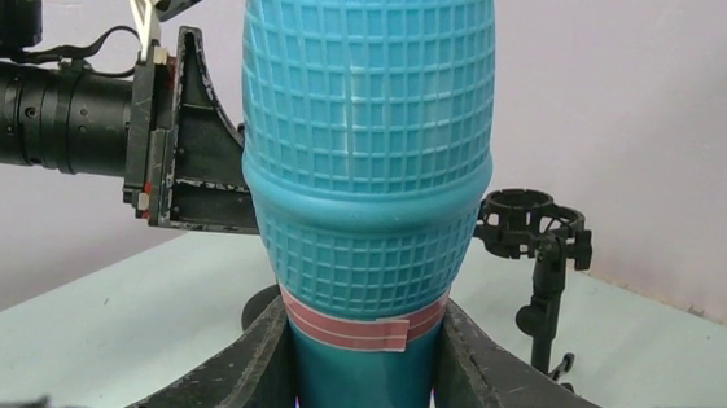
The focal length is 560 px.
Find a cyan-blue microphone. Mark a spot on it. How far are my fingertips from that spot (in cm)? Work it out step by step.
Where the fingertips would meet: pixel (366, 310), depth ≈ 14.9 cm
Cyan-blue microphone: pixel (369, 166), depth ≈ 8.3 cm
Forward = object depth - fingertip depth = 8.3 - 14.9 = -6.6 cm
Right of the fingertips ≈ 0.1 cm
Down from the fingertips ≈ -2.9 cm
Distance = sqrt(forward^2 + right^2 + down^2) = sqrt((-6.6)^2 + 0.1^2 + (-2.9)^2) = 7.2 cm
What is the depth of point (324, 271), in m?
0.097
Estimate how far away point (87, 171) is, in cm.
31.2
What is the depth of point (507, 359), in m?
0.100
